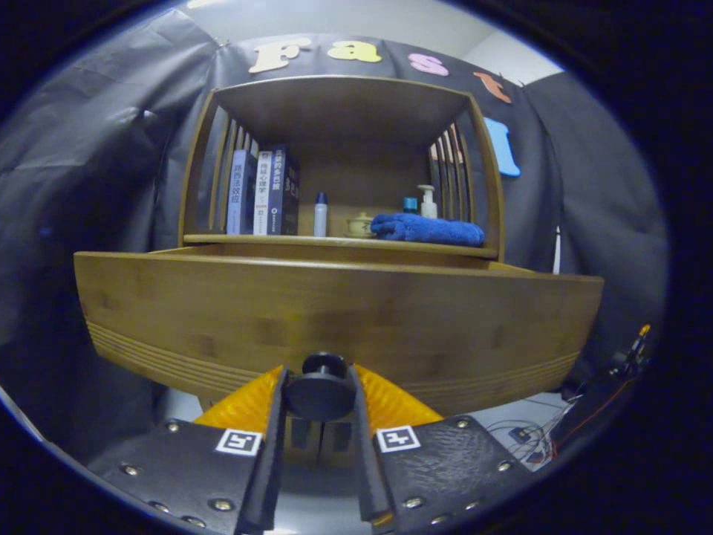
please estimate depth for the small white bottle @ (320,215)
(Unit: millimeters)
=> 587mm, roughly.
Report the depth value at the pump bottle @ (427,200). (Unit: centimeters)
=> It's 61.2cm away.
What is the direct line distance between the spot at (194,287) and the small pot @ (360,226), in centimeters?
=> Approximately 47.9cm.
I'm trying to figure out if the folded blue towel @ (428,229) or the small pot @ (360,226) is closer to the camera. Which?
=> The folded blue towel is nearer the lens.
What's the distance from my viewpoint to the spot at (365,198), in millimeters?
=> Close to 689mm.
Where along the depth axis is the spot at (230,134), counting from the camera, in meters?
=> Approximately 0.448m.
